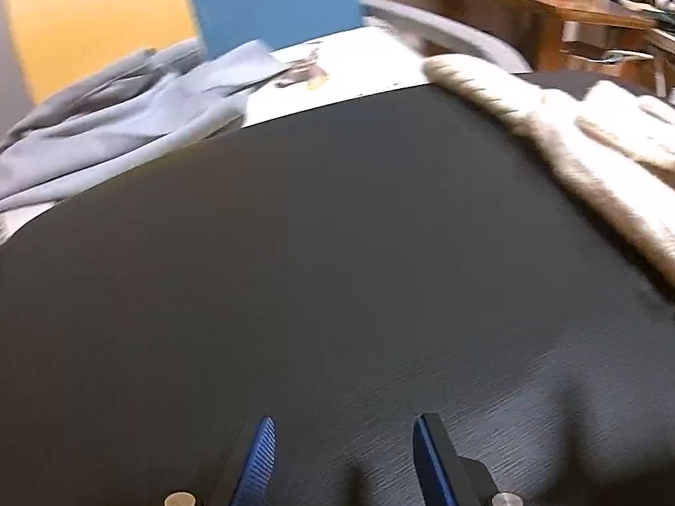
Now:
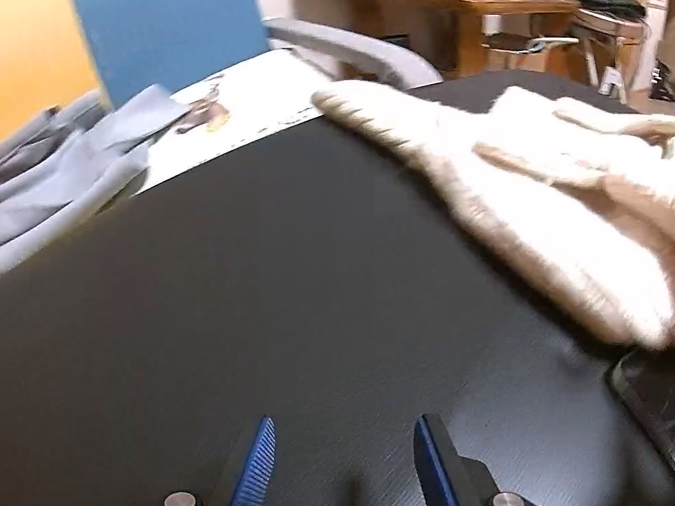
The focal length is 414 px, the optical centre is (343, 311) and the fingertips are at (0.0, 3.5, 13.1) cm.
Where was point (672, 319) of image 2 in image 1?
out of view
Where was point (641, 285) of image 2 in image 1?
out of view
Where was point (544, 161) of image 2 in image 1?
[633, 141]
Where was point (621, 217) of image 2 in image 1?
out of view
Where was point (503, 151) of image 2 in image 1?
[600, 128]
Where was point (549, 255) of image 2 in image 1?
[637, 210]
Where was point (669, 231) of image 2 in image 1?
out of view
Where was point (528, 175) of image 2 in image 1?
[619, 151]
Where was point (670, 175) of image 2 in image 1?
out of view
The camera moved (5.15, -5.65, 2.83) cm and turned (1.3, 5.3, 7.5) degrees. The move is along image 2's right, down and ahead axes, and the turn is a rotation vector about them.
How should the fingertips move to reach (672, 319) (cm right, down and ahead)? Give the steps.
In image 1: out of view, so can't triangulate
Depth ~ 17.9 cm
Right of the camera ~ 18.6 cm
Down from the camera ~ 0.5 cm
From the fingertips = (right, down, depth) - fingertips = (18.6, 0.5, 17.9) - (0.0, 3.5, 13.1) = (18.6, -3.0, 4.8) cm
Between the fingers? no
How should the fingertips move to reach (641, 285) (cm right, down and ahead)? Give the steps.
In image 1: out of view, so can't triangulate
Depth ~ 18.9 cm
Right of the camera ~ 16.9 cm
Down from the camera ~ -1.4 cm
From the fingertips = (right, down, depth) - fingertips = (16.9, -1.4, 18.9) - (0.0, 3.5, 13.1) = (16.9, -4.9, 5.8) cm
Between the fingers? no
